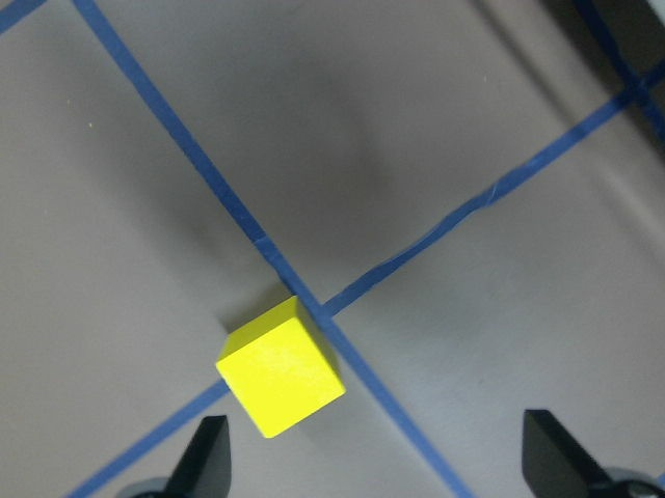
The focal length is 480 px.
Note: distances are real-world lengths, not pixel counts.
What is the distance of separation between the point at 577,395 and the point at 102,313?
310mm

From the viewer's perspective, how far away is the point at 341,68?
286mm

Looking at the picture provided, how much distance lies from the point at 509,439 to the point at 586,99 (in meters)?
0.224

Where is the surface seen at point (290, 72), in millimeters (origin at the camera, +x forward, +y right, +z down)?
(284, -26, -106)

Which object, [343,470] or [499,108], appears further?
[343,470]

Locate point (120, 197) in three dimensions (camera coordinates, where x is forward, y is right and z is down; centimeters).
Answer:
(28.6, -12.8, -3.2)

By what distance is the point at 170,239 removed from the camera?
0.955 ft

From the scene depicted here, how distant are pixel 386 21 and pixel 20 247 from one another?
255 millimetres

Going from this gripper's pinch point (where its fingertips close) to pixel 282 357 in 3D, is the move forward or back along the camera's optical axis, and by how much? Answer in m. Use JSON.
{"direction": "forward", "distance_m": 0.091}

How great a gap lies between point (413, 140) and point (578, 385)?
19.6 cm

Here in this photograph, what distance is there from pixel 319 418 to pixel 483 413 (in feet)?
0.356

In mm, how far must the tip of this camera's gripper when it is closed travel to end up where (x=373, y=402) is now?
158

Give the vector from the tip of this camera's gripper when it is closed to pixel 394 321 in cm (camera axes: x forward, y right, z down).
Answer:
(14.7, 2.5, -1.3)

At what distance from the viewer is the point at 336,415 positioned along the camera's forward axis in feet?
1.024

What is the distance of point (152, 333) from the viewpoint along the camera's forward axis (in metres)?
0.297

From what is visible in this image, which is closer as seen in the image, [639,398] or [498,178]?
[498,178]

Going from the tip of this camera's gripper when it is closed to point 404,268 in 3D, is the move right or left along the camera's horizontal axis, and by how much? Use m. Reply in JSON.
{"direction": "right", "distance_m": 0.031}

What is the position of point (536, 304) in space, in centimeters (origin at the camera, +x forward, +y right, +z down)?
(31.1, 13.0, 3.5)

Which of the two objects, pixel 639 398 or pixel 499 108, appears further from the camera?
pixel 639 398

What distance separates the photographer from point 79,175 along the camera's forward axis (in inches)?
11.14

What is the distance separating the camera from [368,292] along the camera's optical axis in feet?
0.995

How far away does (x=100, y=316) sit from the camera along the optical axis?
294mm

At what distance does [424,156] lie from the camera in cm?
29.5

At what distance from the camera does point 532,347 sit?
31.4 centimetres

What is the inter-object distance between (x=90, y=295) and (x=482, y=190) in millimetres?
248
